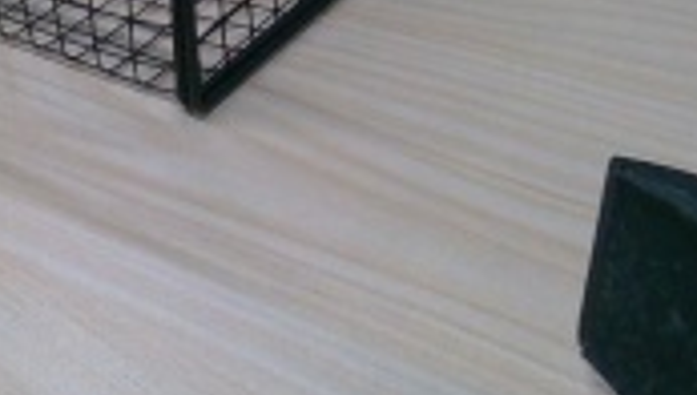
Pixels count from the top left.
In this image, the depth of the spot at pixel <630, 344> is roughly 98 mm.
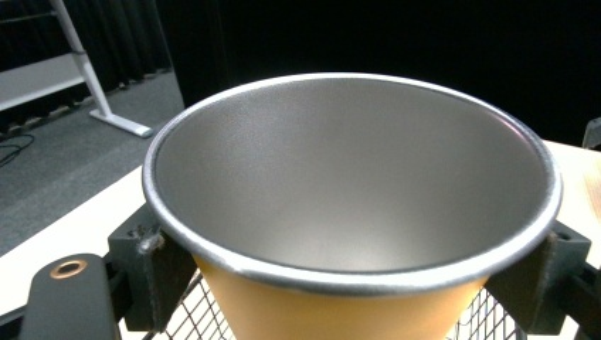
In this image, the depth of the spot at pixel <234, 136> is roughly 82 mm.
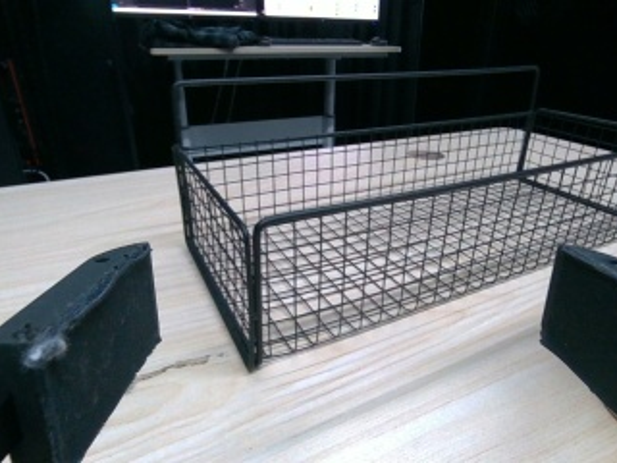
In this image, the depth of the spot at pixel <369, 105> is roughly 2556 mm.
